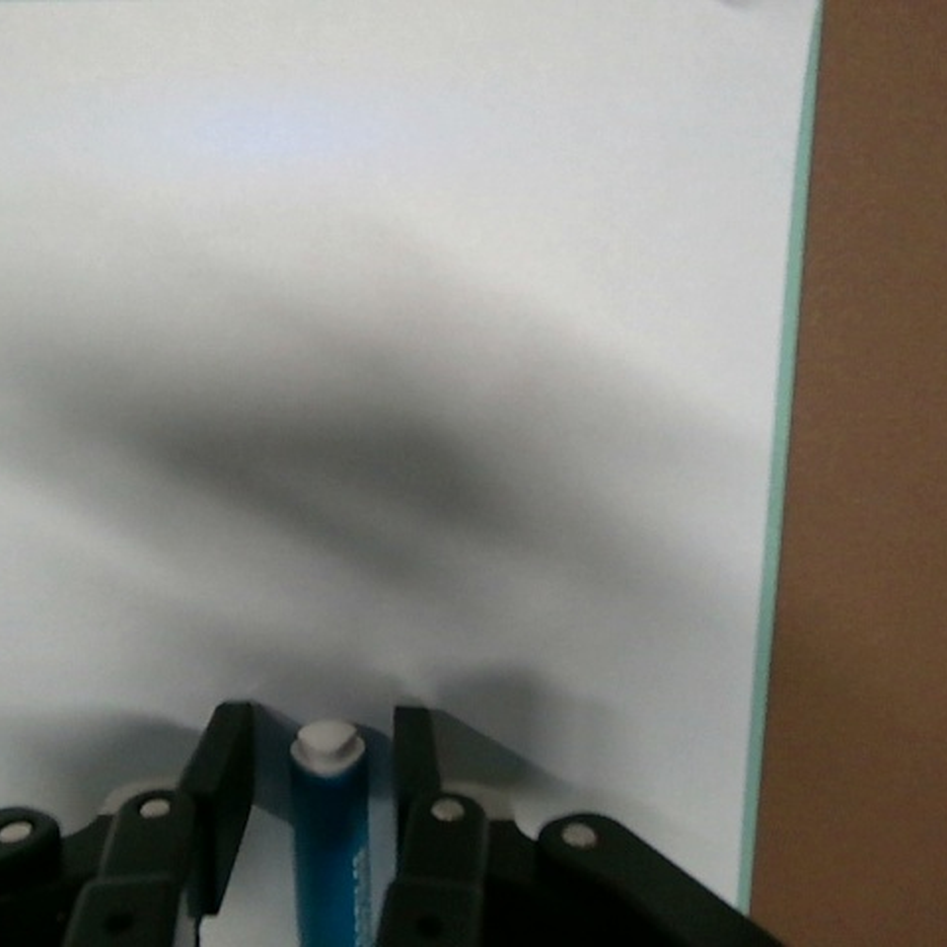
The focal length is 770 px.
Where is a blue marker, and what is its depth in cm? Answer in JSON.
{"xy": [330, 764], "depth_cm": 14.9}
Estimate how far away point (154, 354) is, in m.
0.147
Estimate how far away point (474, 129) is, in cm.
13.9
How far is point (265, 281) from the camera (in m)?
0.144
